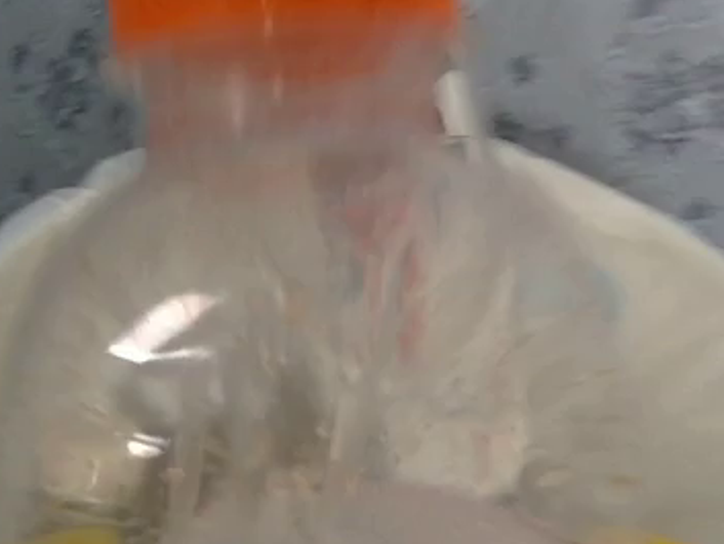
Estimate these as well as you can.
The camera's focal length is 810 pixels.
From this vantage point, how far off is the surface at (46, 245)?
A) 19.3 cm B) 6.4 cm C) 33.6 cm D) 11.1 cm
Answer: A
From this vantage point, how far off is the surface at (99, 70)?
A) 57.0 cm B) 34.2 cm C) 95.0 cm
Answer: B
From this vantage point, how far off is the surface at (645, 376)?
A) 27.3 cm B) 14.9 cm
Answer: A
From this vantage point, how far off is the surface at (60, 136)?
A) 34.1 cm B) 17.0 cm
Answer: A
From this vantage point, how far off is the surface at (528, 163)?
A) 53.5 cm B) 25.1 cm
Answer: B
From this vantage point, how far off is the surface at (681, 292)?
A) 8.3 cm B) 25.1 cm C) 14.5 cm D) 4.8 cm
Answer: B
